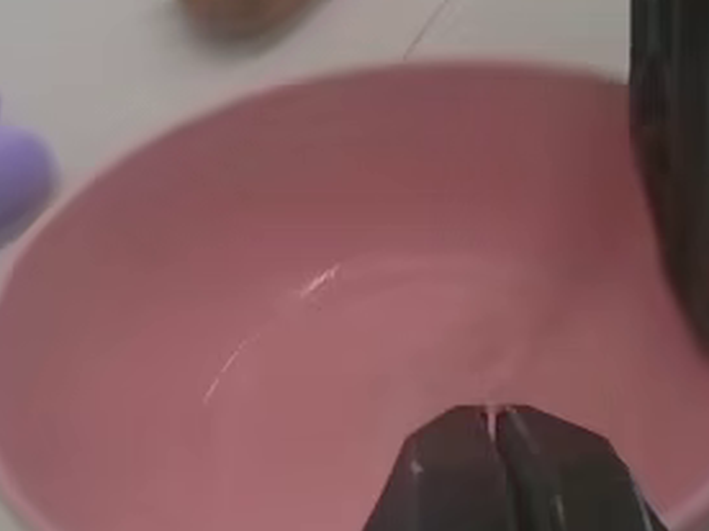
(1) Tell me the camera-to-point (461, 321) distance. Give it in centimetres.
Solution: about 20.3 cm
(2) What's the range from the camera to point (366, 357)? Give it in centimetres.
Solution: about 20.1 cm
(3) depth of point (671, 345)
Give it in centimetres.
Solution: about 17.3 cm
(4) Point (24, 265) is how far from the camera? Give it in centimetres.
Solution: about 18.7 cm
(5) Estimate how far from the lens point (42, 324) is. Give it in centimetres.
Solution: about 18.4 cm
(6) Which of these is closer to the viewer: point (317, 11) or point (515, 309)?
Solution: point (515, 309)
